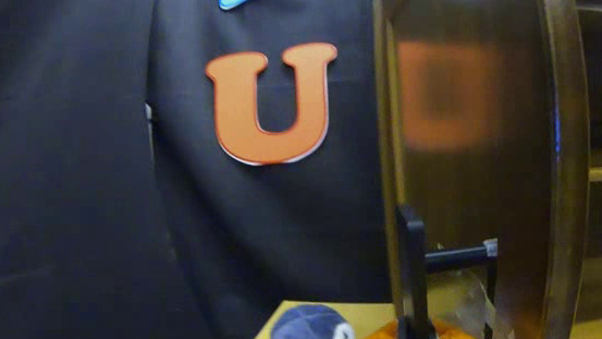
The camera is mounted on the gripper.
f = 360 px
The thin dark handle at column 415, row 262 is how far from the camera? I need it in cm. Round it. about 10cm
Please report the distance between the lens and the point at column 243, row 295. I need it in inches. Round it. about 33in
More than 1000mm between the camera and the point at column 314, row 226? no
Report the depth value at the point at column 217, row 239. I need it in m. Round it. about 0.83m
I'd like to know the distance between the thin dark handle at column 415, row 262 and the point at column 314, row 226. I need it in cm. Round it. about 66cm
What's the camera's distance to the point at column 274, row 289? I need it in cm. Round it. about 81cm
